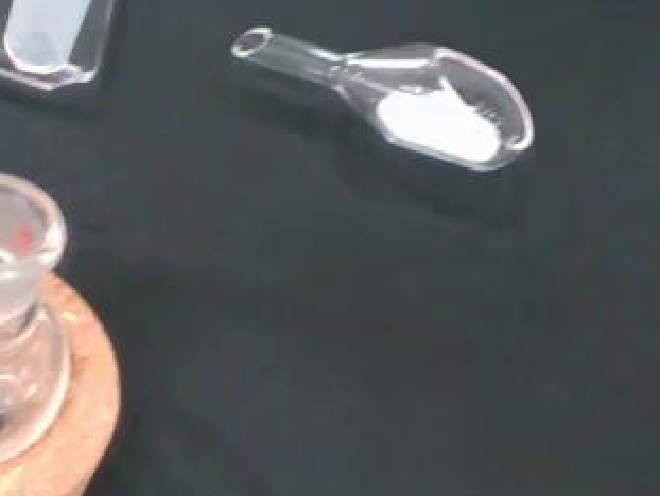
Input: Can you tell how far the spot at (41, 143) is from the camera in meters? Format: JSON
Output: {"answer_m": 0.39}
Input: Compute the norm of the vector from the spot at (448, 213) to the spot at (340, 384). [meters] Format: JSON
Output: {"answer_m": 0.09}
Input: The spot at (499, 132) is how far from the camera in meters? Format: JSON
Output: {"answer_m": 0.45}
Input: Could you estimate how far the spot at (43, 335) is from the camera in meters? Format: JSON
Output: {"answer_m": 0.30}
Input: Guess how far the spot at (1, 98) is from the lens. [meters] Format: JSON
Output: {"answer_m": 0.39}
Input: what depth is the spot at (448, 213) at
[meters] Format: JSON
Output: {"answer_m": 0.44}
